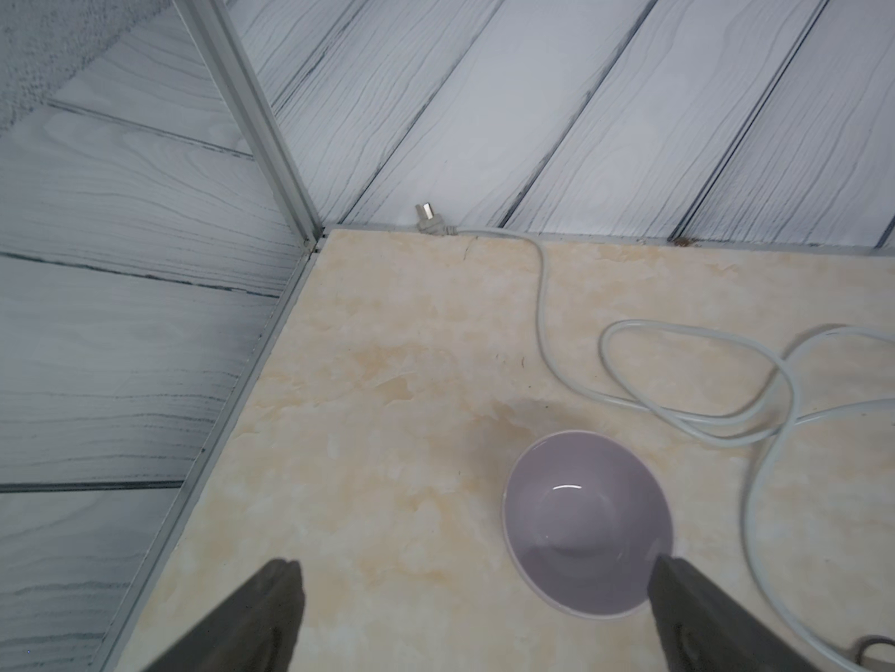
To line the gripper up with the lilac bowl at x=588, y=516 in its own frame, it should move 10cm right and 16cm down.
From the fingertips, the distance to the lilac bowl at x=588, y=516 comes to 24cm.
